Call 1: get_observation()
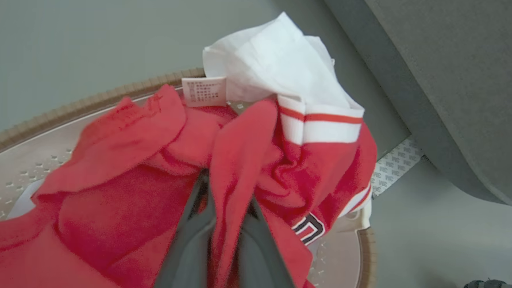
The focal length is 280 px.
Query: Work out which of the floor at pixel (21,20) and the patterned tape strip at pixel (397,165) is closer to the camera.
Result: the floor
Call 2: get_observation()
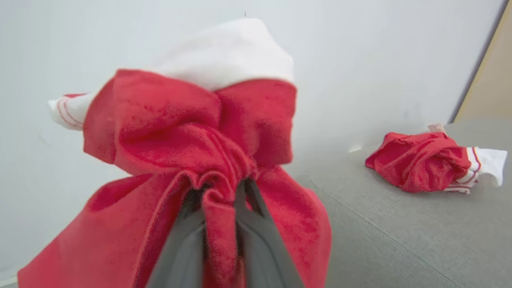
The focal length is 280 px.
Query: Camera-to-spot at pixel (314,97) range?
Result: 85.5 cm
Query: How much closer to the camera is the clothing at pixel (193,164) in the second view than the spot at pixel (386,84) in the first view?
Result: 34.8 cm
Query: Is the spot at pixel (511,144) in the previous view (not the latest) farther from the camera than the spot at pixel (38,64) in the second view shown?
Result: no
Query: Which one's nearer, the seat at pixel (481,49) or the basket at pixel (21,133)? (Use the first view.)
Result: the basket
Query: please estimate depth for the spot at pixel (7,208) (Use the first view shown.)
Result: 19.9 cm
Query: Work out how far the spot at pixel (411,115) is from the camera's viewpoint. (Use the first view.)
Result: 42.4 cm
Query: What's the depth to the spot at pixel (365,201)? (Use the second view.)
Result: 51.1 cm
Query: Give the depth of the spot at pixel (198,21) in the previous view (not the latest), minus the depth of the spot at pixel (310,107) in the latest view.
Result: -46.2 cm
